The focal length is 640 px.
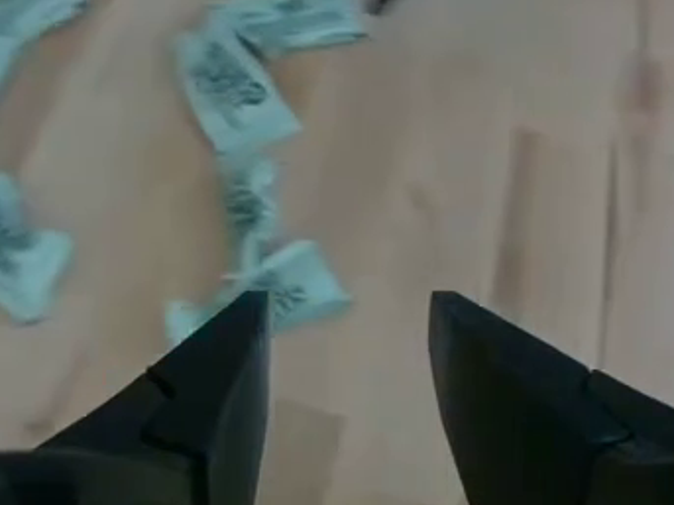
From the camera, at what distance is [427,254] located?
0.795 ft

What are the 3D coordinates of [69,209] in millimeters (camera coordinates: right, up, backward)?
(-94, 15, -218)

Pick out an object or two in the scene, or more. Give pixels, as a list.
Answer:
- packet (276, 291)

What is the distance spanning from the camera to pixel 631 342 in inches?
9.72

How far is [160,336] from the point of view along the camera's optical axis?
0.21 meters

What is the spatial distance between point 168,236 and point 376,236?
0.08 m

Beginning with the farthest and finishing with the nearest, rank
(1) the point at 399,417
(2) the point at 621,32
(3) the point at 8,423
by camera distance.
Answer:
(2) the point at 621,32 → (1) the point at 399,417 → (3) the point at 8,423

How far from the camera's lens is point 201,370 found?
7.6 cm

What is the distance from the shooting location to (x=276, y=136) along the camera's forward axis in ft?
0.80

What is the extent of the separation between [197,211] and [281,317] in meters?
0.05

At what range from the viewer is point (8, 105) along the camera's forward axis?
22.7 centimetres

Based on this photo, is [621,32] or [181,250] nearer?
[181,250]

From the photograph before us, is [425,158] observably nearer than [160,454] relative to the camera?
No

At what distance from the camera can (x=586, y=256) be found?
0.26m

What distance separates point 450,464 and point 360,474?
3.1cm

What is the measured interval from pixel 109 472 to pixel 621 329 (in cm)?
24.2

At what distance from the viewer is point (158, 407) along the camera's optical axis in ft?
0.22

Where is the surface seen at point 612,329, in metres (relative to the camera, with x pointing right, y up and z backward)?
(0.103, -0.028, -0.248)
